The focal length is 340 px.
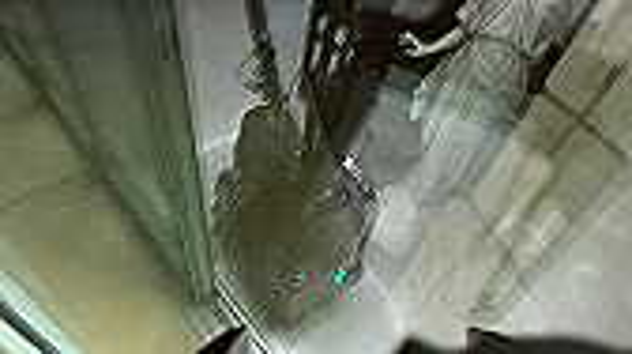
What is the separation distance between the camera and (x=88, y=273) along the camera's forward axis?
1212 millimetres

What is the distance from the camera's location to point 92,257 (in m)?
1.238

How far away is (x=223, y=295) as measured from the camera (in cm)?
128.4

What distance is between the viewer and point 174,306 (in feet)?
4.239

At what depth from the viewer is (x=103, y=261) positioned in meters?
1.256

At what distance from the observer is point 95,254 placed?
1.253 m

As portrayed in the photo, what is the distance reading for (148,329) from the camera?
1.213 m
